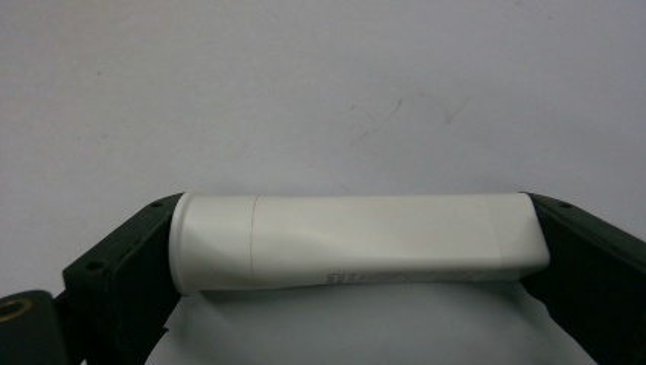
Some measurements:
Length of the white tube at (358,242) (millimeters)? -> Approximately 82mm.
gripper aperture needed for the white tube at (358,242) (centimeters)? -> Approximately 1.9cm.
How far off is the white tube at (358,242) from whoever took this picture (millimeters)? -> Approximately 72mm.
